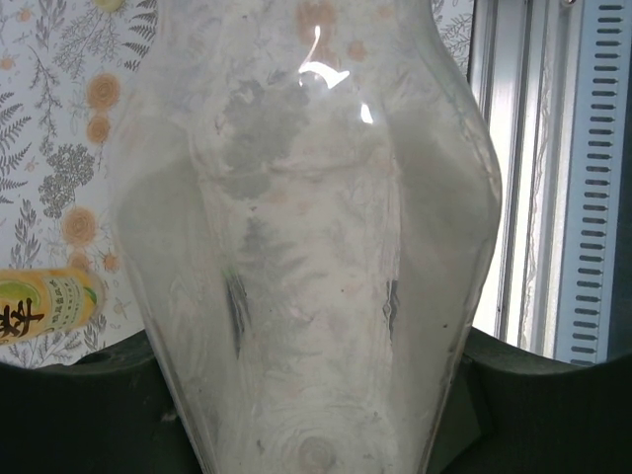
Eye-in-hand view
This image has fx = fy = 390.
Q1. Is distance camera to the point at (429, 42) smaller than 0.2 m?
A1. No.

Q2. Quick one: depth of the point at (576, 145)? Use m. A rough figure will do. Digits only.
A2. 0.33

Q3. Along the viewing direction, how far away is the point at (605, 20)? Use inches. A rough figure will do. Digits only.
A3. 13

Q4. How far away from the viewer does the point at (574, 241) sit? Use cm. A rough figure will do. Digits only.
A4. 33

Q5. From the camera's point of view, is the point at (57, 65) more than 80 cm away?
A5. No.

